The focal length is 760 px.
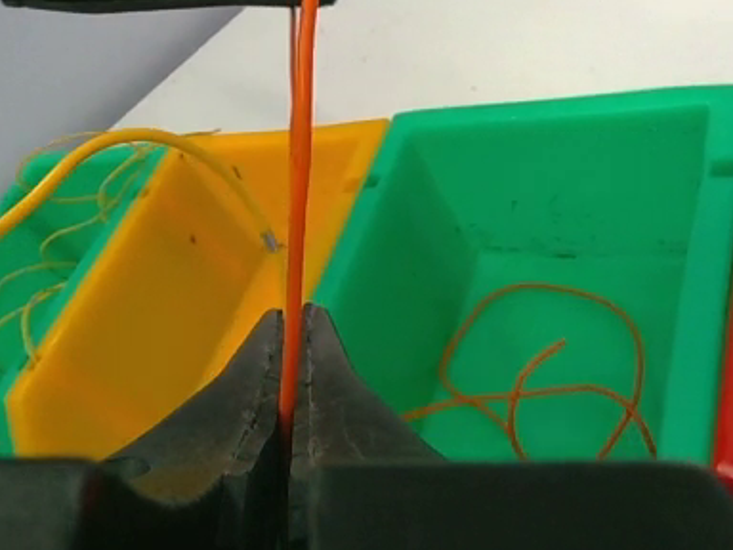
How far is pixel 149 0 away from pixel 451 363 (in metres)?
0.17

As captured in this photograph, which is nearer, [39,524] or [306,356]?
[39,524]

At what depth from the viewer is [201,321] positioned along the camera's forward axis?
0.35 metres

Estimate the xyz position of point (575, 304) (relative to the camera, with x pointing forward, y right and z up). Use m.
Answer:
(0.285, 0.077, -0.011)

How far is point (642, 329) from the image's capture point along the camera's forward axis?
266mm

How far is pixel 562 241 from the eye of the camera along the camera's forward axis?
29.7cm

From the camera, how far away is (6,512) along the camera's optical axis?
0.03 m

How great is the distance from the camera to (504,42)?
412mm

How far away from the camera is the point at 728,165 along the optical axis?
204mm

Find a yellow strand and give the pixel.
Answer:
(140,136)

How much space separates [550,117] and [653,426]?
0.345 feet

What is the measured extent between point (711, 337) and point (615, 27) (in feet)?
0.82

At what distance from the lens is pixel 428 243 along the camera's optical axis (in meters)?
0.29

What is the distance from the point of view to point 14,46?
0.54m

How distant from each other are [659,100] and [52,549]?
0.790 feet

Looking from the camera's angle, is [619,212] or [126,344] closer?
[619,212]

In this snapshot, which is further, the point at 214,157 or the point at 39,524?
the point at 214,157

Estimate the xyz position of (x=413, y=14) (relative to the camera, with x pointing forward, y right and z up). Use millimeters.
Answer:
(474, 30, 166)
